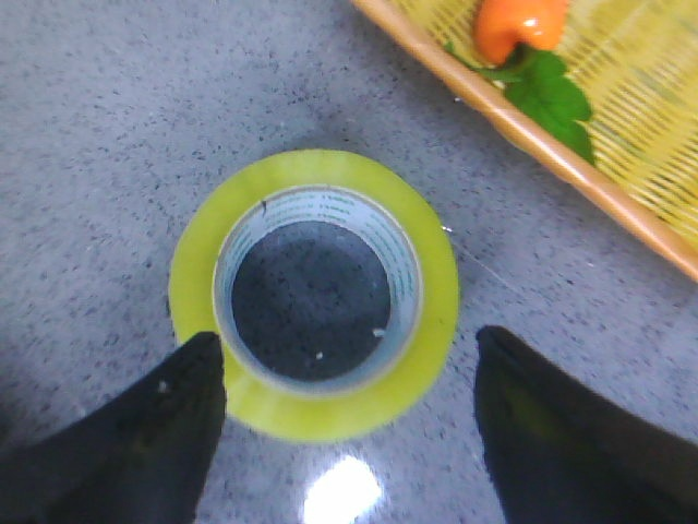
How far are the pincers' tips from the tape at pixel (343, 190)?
11.5 centimetres
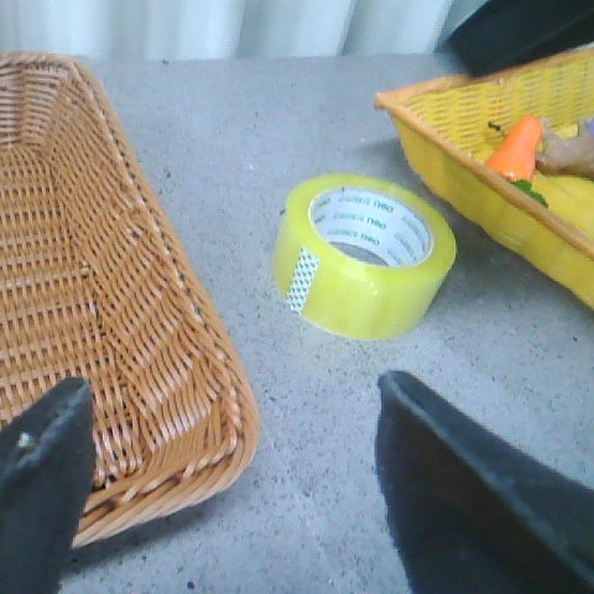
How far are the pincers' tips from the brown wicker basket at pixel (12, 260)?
27.7 centimetres
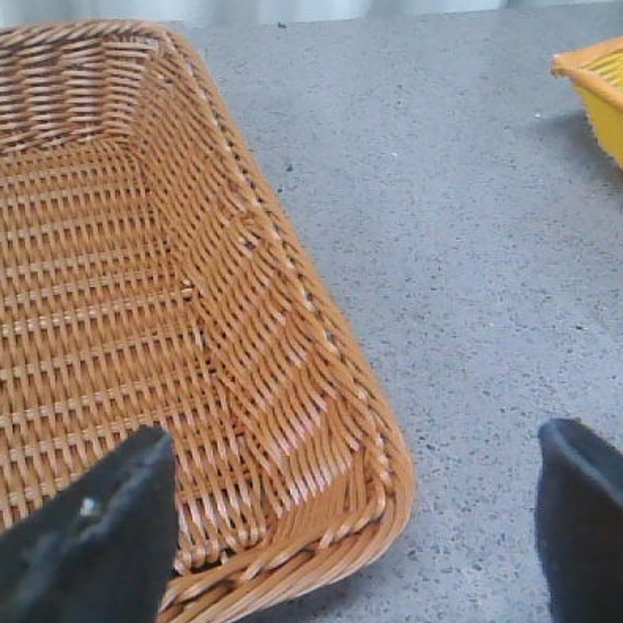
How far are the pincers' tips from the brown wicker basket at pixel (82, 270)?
28.4 centimetres
